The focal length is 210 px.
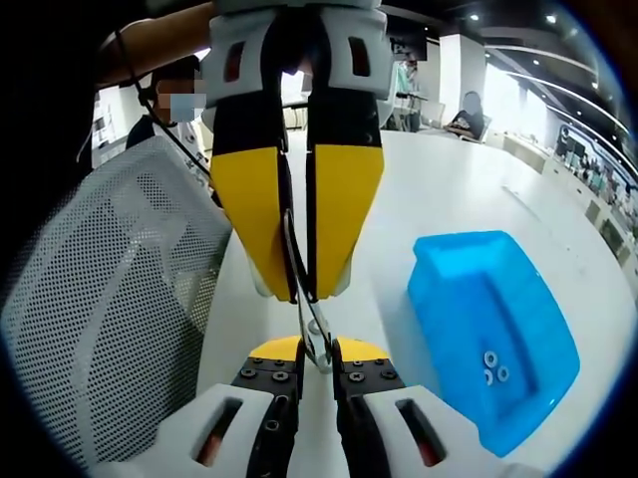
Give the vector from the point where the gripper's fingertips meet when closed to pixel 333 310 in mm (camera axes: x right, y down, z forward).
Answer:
(6, -7, 41)

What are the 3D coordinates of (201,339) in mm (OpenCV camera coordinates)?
(-115, 93, 165)

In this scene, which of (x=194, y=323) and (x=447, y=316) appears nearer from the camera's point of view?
(x=447, y=316)

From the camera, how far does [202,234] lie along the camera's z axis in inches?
8.52

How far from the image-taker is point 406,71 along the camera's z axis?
4.498 ft

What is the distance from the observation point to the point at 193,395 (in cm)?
12.2

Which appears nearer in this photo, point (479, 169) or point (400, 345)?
point (400, 345)

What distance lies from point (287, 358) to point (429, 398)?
6.0 centimetres

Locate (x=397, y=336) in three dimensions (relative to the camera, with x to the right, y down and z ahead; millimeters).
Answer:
(59, 72, 144)

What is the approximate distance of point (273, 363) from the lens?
7.7 centimetres

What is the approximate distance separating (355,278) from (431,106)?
12.060ft

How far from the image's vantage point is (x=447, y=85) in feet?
8.341

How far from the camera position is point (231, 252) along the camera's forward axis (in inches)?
8.68

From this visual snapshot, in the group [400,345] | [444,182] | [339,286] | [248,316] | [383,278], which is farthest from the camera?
[444,182]

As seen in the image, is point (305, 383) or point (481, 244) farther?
point (481, 244)

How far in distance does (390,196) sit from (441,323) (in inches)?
8.74

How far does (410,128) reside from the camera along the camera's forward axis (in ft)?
6.691

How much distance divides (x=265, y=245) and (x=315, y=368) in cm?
11.4

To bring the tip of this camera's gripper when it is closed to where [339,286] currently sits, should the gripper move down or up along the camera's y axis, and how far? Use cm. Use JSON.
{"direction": "up", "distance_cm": 4.8}

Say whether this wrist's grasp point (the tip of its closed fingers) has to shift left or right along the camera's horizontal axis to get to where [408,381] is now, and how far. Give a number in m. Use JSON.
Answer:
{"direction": "right", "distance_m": 0.057}

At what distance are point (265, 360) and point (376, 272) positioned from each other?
140 mm

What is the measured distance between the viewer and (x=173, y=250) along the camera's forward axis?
0.571 ft

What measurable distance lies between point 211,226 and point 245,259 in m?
0.068

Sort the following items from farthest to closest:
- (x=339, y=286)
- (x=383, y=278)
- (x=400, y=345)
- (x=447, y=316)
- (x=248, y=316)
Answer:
(x=383, y=278) > (x=248, y=316) > (x=400, y=345) > (x=447, y=316) > (x=339, y=286)

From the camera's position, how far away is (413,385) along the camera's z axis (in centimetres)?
11.2

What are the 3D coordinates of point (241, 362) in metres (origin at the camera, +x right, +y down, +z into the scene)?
(-0.059, 0.089, 0.130)

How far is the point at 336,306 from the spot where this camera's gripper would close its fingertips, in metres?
0.045
